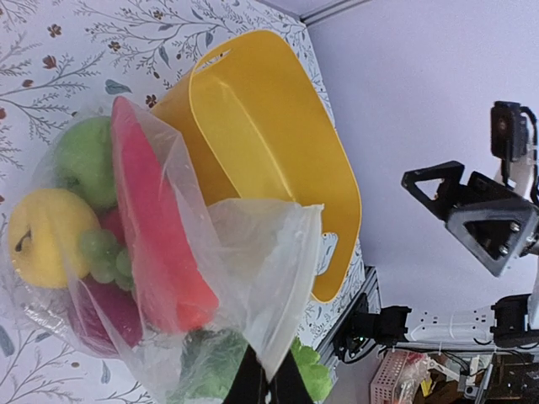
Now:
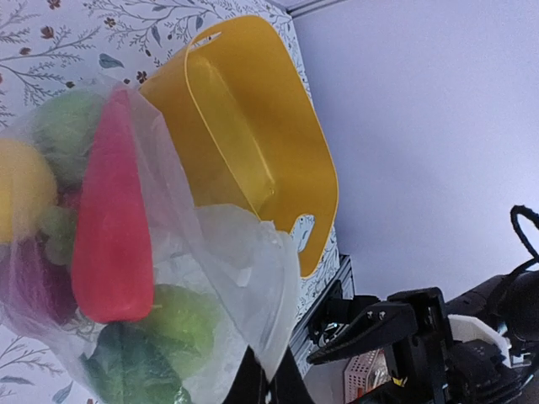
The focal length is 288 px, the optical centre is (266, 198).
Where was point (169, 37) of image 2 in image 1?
[178, 56]
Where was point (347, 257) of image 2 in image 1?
[373, 268]
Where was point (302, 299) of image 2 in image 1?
[327, 315]
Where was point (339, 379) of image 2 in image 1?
[365, 391]
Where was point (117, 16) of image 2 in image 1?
[122, 39]
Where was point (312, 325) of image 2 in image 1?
[337, 340]
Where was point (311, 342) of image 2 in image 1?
[336, 357]
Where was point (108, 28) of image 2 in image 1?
[112, 52]
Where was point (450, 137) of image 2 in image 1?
[474, 142]
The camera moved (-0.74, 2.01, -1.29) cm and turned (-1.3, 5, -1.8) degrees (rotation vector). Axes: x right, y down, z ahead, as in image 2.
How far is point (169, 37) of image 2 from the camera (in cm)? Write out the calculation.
Match in image 1: (178, 56)
Lens distortion: too large to triangulate
Estimated depth ≈ 33.1 cm
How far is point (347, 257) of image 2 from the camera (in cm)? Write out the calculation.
Match in image 1: (373, 268)
Lens distortion: too large to triangulate
Estimated depth ≈ 83.0 cm
